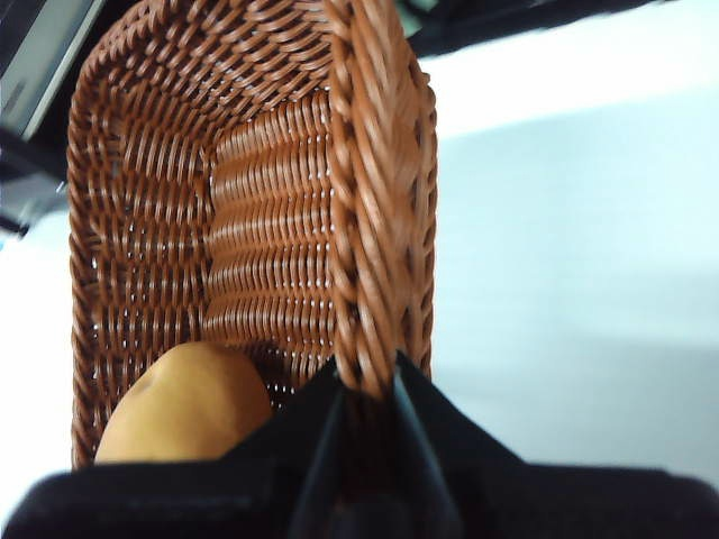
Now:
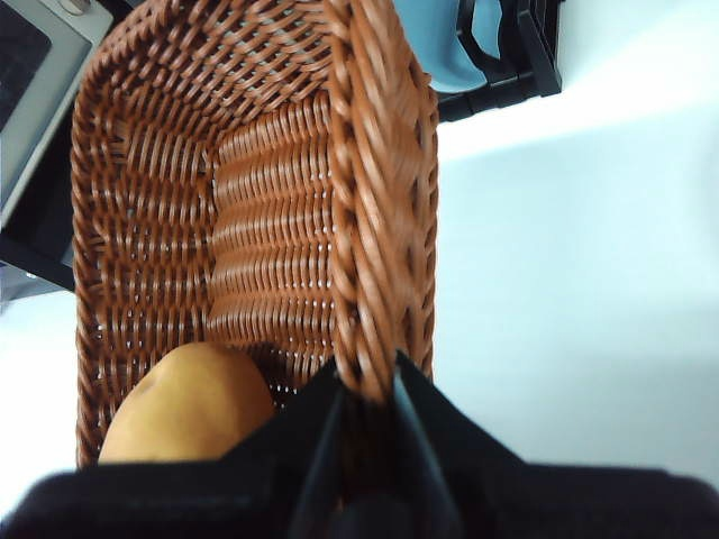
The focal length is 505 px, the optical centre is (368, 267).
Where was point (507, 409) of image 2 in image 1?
[591, 362]
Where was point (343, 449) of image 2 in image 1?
on the gripper
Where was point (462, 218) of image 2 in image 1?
[544, 145]
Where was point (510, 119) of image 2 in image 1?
[609, 31]
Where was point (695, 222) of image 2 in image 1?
out of view
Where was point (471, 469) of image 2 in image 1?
on the gripper
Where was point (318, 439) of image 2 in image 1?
on the gripper
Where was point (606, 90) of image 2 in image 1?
out of view
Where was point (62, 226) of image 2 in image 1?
hidden
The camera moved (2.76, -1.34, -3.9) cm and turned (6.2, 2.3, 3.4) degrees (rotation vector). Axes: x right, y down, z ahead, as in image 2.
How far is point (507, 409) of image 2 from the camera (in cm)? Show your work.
Same point in image 1: (591, 362)
Lens distortion: small
With the camera's turn undone = (591, 362) rotated by (-6.2, -2.3, -3.4) degrees = (579, 405)
Shift in x = 579 − 507 = 72 px
Pixels from centre = 579 − 368 = 211 px
Depth = (focal length × move right − pixels from centre × move ahead) ÷ shift = (505 × 2.76 − 211 × (-3.9)) ÷ 72 = (1393.8 − (-822.9)) ÷ 72 = 2216.7 ÷ 72 = 30.8 cm
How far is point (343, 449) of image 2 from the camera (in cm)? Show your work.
Same point in image 1: it moves with the camera, so can't triangulate
Estimated depth ≈ 11.2 cm
